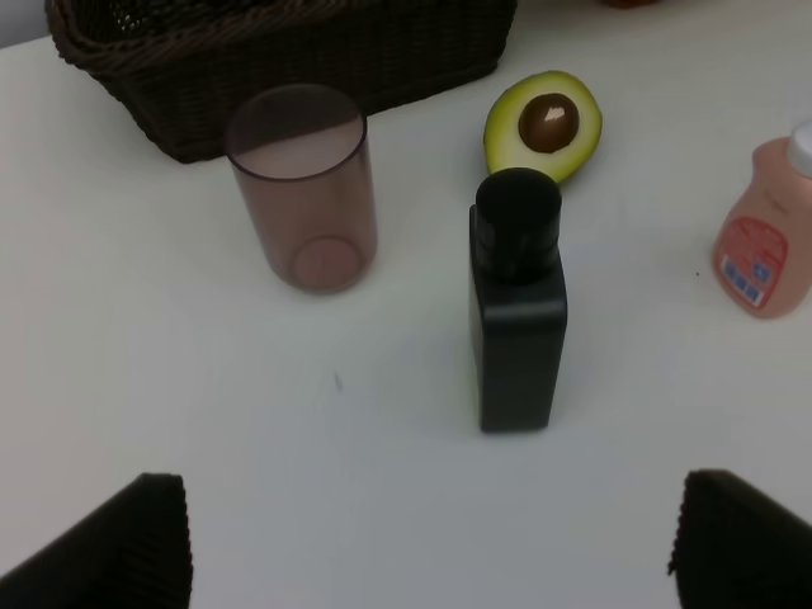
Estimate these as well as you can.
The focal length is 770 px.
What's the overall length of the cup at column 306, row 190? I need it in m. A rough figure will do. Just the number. 0.11
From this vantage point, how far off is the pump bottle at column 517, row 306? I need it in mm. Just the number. 294
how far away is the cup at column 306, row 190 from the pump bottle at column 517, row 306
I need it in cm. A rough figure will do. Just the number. 12
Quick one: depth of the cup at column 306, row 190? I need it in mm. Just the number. 348
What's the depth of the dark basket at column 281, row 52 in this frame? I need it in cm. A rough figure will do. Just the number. 45
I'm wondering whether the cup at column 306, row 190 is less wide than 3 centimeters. Nope.
